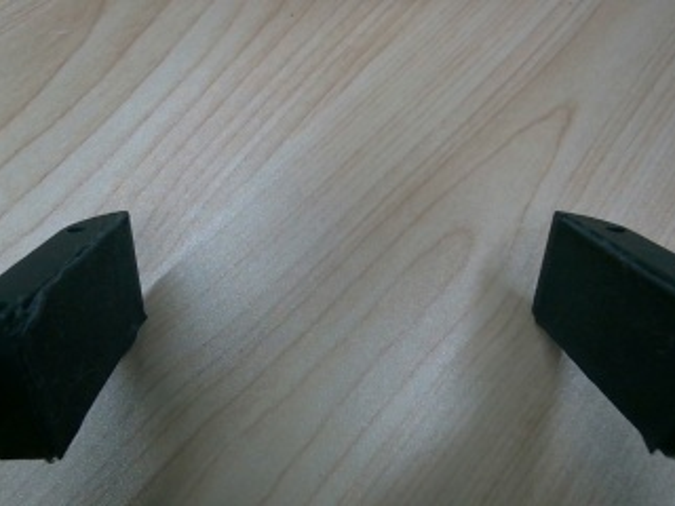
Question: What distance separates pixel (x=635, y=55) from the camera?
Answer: 5.4 inches.

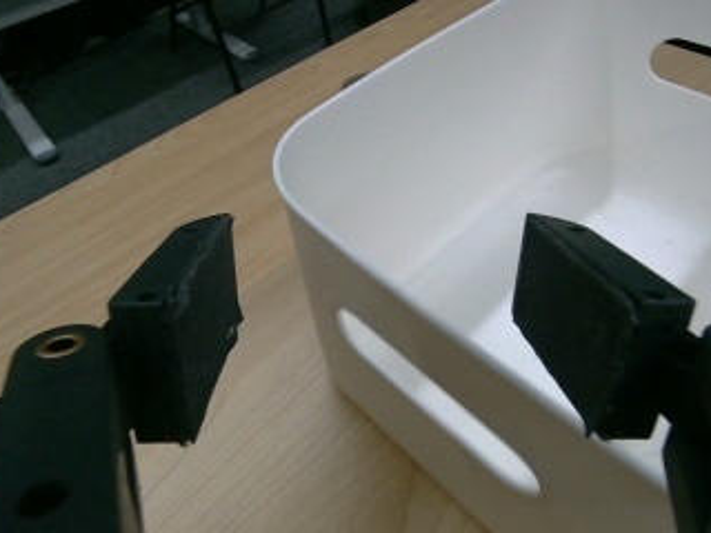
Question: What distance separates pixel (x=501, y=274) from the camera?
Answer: 12.2 inches.

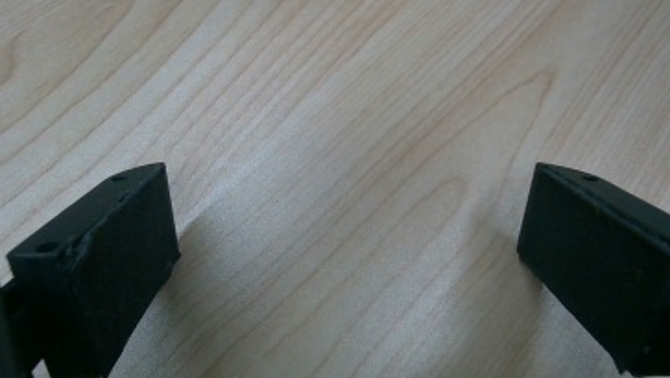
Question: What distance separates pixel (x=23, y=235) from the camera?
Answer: 3.9 inches.

